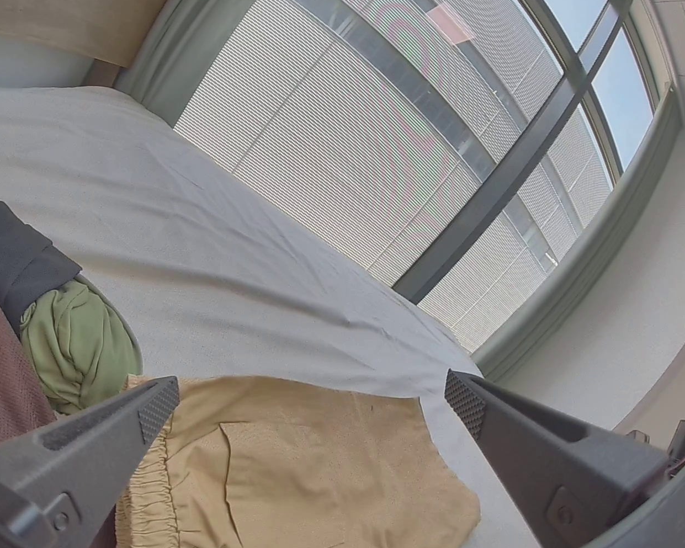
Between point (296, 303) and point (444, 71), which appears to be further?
point (444, 71)

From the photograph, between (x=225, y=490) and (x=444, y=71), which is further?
(x=444, y=71)

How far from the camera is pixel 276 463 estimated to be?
22.3cm

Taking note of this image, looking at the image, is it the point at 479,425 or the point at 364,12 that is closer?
the point at 479,425

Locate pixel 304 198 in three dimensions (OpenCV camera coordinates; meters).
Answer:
(-0.162, -0.331, 1.218)

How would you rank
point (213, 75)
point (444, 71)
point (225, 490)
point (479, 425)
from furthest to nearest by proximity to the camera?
point (444, 71), point (213, 75), point (225, 490), point (479, 425)

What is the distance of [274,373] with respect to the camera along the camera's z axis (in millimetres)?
365

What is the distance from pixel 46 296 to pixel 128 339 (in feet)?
0.26

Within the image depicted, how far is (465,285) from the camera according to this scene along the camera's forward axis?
156.8 cm

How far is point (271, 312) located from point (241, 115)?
0.89m

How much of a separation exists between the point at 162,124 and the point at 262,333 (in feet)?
2.78

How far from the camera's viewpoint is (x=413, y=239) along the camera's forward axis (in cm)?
146.4

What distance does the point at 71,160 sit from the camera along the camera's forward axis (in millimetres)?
312

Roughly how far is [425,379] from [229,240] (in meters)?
0.60

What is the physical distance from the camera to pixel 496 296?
5.489 feet

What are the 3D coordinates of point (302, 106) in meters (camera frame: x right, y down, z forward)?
(-0.148, -0.666, 1.015)

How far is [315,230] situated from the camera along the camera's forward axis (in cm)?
130.6

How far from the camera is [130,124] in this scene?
1.881ft

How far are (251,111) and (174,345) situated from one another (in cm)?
100.9

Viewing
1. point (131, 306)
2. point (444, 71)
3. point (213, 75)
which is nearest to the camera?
point (131, 306)

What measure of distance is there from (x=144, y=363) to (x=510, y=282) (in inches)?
73.53

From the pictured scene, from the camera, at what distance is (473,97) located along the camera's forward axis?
3.828ft

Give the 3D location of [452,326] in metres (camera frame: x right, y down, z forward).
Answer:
(0.663, 0.326, 1.699)
